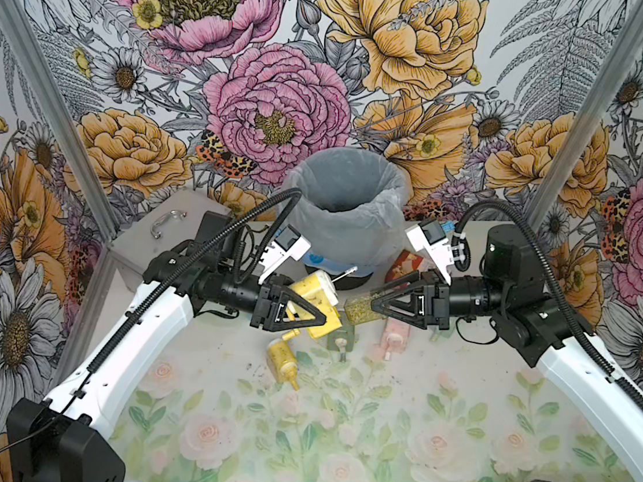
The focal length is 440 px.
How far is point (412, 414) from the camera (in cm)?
89.8
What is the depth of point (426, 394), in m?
0.926
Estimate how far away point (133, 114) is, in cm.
101.1
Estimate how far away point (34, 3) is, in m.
0.840
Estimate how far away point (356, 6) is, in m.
0.848
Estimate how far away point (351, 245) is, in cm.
94.7
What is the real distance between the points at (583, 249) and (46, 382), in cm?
127.9
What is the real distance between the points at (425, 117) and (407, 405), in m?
0.652
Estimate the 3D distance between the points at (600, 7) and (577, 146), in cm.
30.3
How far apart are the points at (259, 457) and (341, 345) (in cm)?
27.7
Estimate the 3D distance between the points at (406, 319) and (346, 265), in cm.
39.2
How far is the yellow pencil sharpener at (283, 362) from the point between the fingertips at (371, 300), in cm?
31.3
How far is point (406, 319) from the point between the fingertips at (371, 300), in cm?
6.1
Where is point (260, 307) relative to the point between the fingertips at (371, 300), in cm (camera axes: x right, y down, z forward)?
-15.9, 0.7, -3.6
